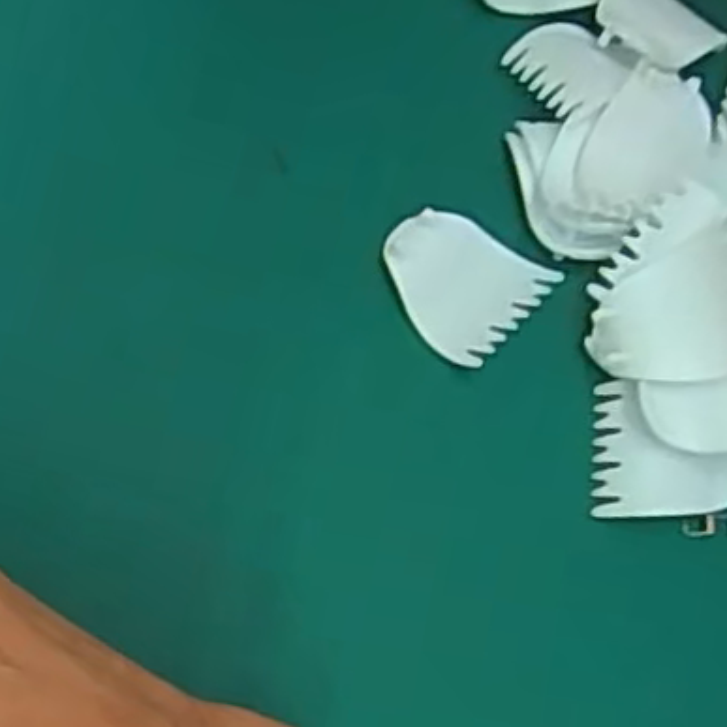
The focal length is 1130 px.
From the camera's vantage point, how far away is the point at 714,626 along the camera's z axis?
323 millimetres

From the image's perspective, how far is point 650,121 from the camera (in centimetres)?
35.3

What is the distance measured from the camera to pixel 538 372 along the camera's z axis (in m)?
0.335

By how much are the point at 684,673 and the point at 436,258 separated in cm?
13.5

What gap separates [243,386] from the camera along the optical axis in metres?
0.337

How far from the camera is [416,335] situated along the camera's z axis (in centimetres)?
33.8

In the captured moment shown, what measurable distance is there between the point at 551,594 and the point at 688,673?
4.1 cm

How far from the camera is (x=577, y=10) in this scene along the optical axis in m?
0.376

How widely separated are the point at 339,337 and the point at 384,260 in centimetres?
2.6

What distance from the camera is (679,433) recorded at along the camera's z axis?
32.4 cm

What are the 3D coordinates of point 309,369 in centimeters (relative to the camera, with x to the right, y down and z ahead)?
(-1.6, 0.2, 33.6)

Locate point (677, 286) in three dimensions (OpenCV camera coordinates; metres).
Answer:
(0.083, -0.019, 0.327)

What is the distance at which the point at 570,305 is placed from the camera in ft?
1.116

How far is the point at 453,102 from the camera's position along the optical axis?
0.368 m

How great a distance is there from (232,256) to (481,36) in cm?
10.7

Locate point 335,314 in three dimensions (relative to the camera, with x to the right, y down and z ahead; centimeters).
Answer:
(-0.9, -1.4, 33.7)
